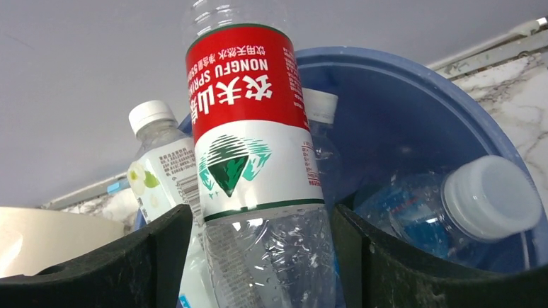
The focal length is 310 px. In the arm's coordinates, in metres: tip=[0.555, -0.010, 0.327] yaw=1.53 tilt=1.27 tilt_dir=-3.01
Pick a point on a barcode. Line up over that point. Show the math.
Barcode: at (188, 183)
Spot straight below the gripper: (259, 209)
Error right in the image ~ -0.052 m
Error up in the image ~ 0.023 m
Image right, in the arm's axes = (cos(yaw), sin(yaw)) = (cos(1.53), sin(1.53)) = (0.041, 0.999)
Image up, in the arm's axes = (-sin(yaw), cos(yaw)) = (-0.999, 0.041)
Move = error right * image right + error up * image up = -0.052 * (0.041, 0.999) + 0.023 * (-0.999, 0.041) = (-0.025, -0.051) m
Goal = tip + move = (0.555, -0.010) + (-0.025, -0.051) = (0.530, -0.061) m
Distance to move = sqrt((-0.025)**2 + (-0.051)**2) = 0.057 m
Lined up before moving (within 0.02 m)? 0.057 >= 0.02, so no
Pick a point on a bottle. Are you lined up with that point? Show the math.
Bottle: at (267, 235)
Spot straight below the gripper: (259, 209)
Error right in the image ~ 0.008 m
Error up in the image ~ -0.014 m
Image right, in the arm's axes = (cos(yaw), sin(yaw)) = (cos(1.53), sin(1.53)) = (0.041, 0.999)
Image up, in the arm's axes = (-sin(yaw), cos(yaw)) = (-0.999, 0.041)
Move = error right * image right + error up * image up = 0.008 * (0.041, 0.999) + (-0.014) * (-0.999, 0.041) = (0.014, 0.007) m
Goal = tip + move = (0.555, -0.010) + (0.014, 0.007) = (0.569, -0.003) m
Distance to move = sqrt(0.014**2 + 0.007**2) = 0.016 m
Lined up (within 0.02 m)? 0.016 < 0.02, so yes
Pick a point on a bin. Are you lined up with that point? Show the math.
Bin: at (413, 127)
Spot straight below the gripper: (259, 209)
Error right in the image ~ 0.073 m
Error up in the image ~ 0.060 m
Image right, in the arm's axes = (cos(yaw), sin(yaw)) = (cos(1.53), sin(1.53)) = (0.041, 0.999)
Image up, in the arm's axes = (-sin(yaw), cos(yaw)) = (-0.999, 0.041)
Move = error right * image right + error up * image up = 0.073 * (0.041, 0.999) + 0.060 * (-0.999, 0.041) = (-0.057, 0.075) m
Goal = tip + move = (0.555, -0.010) + (-0.057, 0.075) = (0.498, 0.065) m
Distance to move = sqrt((-0.057)**2 + 0.075**2) = 0.094 m
Lined up (within 0.02 m)? 0.094 >= 0.02, so no
